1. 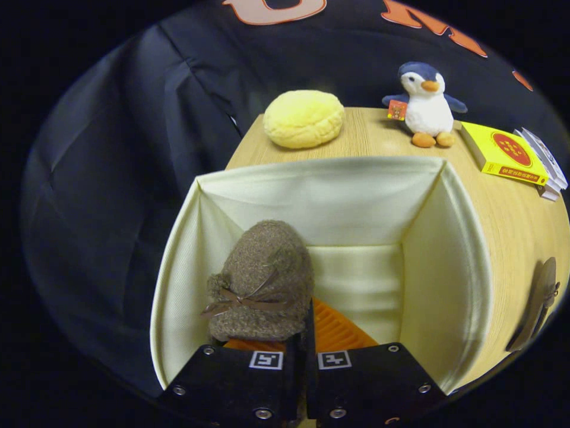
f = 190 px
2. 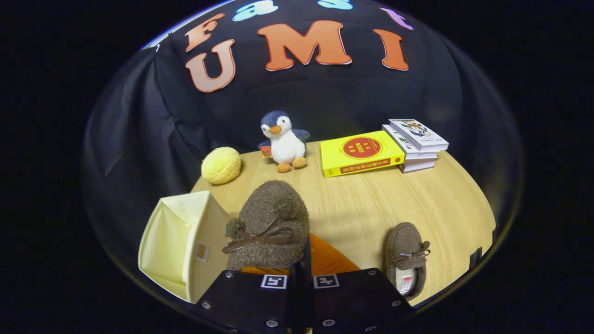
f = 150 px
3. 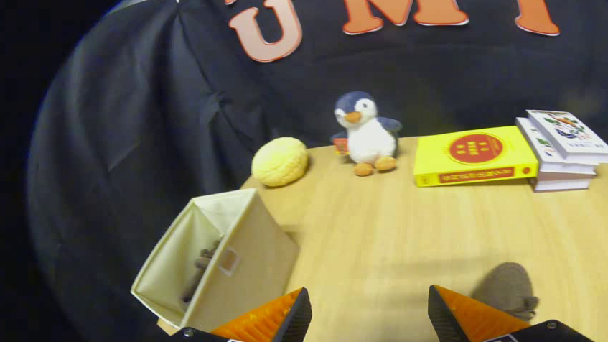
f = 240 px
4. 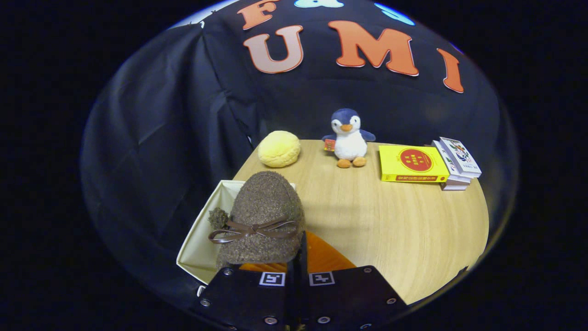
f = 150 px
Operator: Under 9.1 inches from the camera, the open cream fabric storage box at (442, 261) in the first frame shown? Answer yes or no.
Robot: yes
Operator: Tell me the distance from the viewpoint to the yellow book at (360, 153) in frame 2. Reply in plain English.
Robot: The depth at the yellow book at (360, 153) in frame 2 is 17.5 inches.
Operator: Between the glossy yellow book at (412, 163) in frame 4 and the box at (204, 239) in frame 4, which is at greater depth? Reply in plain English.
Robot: For the glossy yellow book at (412, 163) in frame 4 versus the box at (204, 239) in frame 4, the deeper object is the glossy yellow book.
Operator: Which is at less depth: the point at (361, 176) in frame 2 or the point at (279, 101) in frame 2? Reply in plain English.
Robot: For the point at (361, 176) in frame 2 versus the point at (279, 101) in frame 2, closer to the camera is the point at (361, 176) in frame 2.
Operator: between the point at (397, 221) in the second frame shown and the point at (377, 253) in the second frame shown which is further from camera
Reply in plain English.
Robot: Of the point at (397, 221) in the second frame shown and the point at (377, 253) in the second frame shown, the more distant from the viewpoint is the point at (397, 221) in the second frame shown.
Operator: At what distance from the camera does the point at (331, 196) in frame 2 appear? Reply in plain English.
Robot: Relative to the camera, the point at (331, 196) in frame 2 sits at a depth of 15.7 inches.
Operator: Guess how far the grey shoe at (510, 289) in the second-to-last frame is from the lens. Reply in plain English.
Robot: The image puts the grey shoe at (510, 289) in the second-to-last frame at a depth of 6.1 inches.
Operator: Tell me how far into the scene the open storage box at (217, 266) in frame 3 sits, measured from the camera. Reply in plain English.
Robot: Along the camera's viewing axis, the open storage box at (217, 266) in frame 3 is 10.3 inches out.
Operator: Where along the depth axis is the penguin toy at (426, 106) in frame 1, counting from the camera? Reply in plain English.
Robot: The z-distance from the camera to the penguin toy at (426, 106) in frame 1 is 9.6 inches.
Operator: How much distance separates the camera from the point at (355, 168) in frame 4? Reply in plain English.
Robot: The distance between the lens and the point at (355, 168) in frame 4 is 20.4 inches.
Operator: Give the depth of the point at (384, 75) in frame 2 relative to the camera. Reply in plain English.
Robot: The point at (384, 75) in frame 2 sits 16.9 inches from the camera.
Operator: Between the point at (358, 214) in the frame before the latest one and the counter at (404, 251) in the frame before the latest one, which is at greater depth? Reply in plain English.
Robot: Out of the point at (358, 214) in the frame before the latest one and the counter at (404, 251) in the frame before the latest one, the one further from the camera is the point at (358, 214) in the frame before the latest one.
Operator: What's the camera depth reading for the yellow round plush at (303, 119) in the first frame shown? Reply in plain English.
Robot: The yellow round plush at (303, 119) in the first frame shown has a depth from the camera of 11.7 inches.
